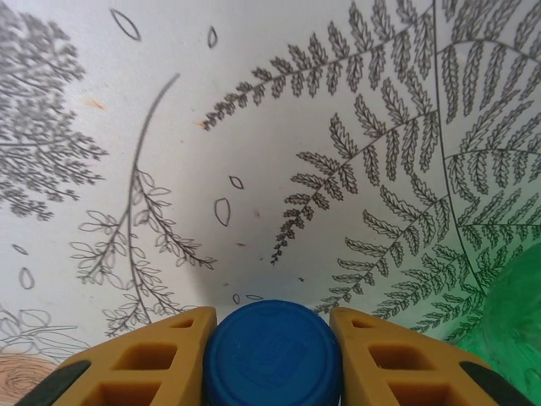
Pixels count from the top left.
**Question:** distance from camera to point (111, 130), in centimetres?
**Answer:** 6.9cm, roughly.

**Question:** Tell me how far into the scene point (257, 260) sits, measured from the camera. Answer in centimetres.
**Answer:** 9.4cm from the camera.

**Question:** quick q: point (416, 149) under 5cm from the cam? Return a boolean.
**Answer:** false

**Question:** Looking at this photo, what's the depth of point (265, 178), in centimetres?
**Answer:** Its depth is about 7.8cm.

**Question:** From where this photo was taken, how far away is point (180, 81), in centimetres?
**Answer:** The depth is 6.4cm.

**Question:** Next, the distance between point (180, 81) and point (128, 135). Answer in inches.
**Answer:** I'd say 0.6in.

